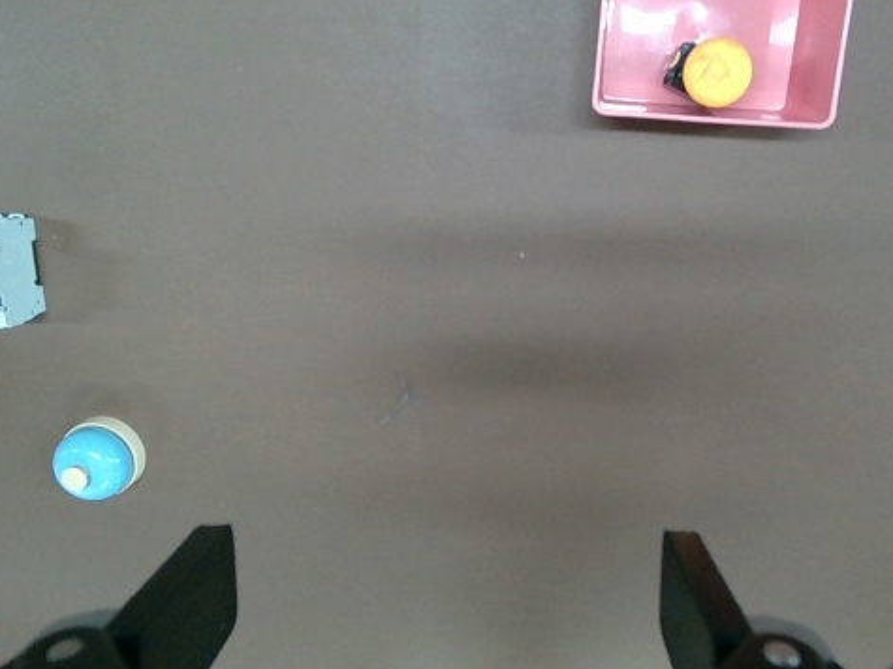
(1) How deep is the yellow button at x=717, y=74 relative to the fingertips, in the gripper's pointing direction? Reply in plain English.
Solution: The forward offset of the yellow button at x=717, y=74 from the gripper's fingertips along the approach axis is 27.1 cm.
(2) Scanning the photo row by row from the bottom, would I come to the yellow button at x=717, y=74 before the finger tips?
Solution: No.
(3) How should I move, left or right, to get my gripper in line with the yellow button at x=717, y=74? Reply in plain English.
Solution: Measured against the claw, the yellow button at x=717, y=74 lies right.
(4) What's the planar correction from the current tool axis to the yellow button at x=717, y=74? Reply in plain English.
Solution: The sideways and vertical offset from the gripper's axis to the yellow button at x=717, y=74 is 13.6 cm right and 15.0 cm up.
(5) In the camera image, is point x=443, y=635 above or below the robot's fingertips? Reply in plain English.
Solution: In the camera image, point x=443, y=635 is below the robot's fingertips.
